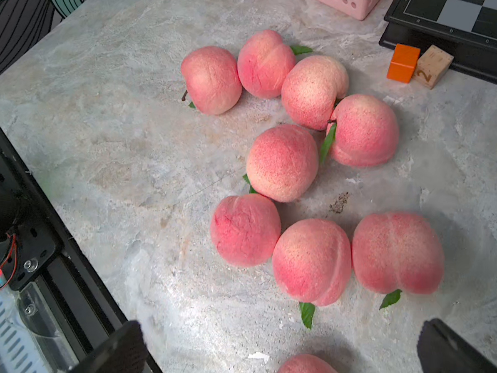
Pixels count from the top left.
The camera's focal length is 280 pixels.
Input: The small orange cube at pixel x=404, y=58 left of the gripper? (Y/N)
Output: N
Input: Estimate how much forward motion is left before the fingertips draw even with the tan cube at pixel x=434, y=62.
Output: Something like 11.5 in.
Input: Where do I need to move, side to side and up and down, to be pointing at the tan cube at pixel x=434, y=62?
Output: That's 7.2 in to the right and 2.0 in up.
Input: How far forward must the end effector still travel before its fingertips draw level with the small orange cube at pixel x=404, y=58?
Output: Close to 11.9 in.
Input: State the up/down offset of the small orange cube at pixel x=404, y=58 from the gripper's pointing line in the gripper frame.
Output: Just 2.1 in up.
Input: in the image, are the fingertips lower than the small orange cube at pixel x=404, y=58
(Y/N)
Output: Y.
